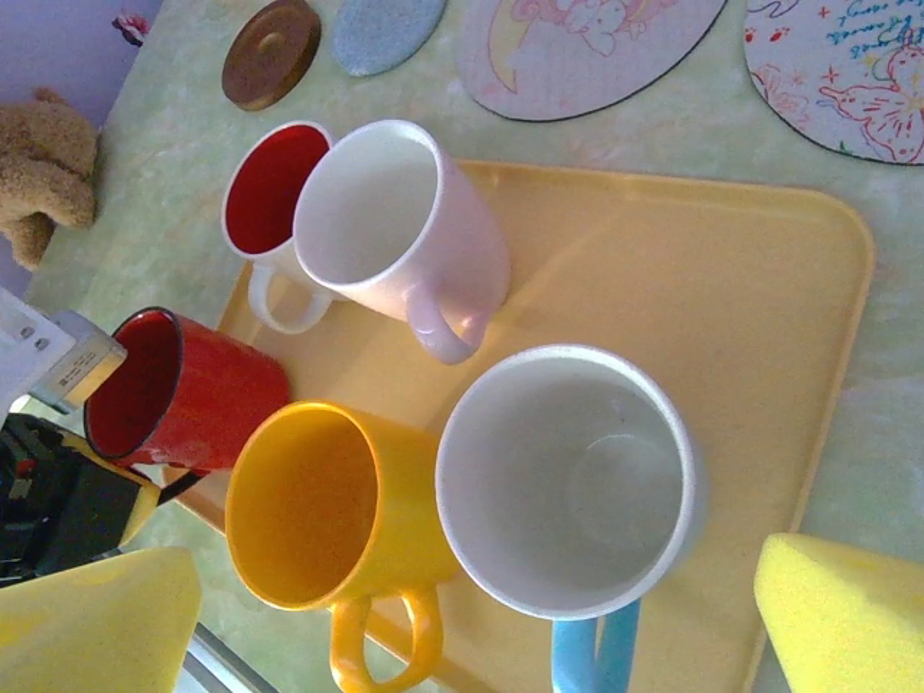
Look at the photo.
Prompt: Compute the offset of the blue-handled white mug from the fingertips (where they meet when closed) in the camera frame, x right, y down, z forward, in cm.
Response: 4.8, 2.5, 17.2

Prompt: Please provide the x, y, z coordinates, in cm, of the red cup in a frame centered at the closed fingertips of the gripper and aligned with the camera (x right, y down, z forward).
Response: -15.1, -1.4, 20.1

